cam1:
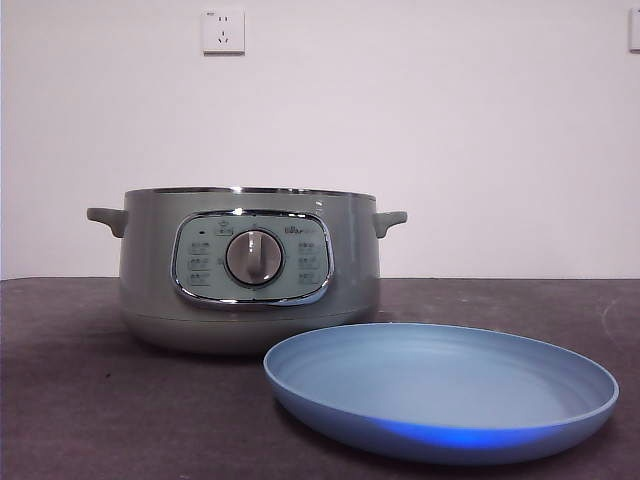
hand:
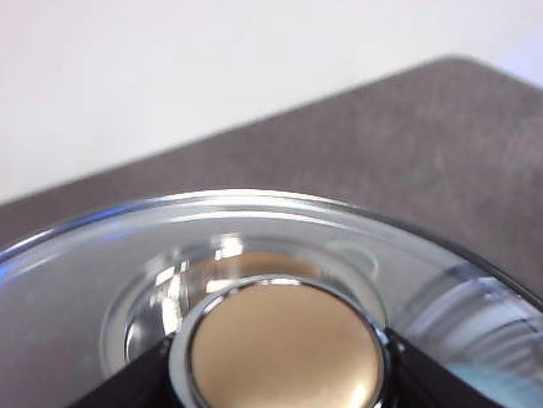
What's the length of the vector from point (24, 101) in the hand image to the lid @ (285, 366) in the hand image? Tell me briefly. Just about 78.1 centimetres.
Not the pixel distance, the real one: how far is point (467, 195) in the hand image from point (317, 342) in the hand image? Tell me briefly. About 76.1 centimetres.
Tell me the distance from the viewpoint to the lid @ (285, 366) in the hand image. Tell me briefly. Close to 9.8 centimetres.
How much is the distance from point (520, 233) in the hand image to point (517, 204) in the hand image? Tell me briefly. Somewhere around 6.4 centimetres.
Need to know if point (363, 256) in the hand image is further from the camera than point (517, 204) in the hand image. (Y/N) N
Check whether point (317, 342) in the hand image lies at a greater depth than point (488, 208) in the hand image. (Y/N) N
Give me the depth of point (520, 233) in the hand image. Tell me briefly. Approximately 74.3 centimetres.
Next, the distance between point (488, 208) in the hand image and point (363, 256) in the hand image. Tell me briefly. 66.4 centimetres or so.
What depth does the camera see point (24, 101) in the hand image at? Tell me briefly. That's 78.2 centimetres.
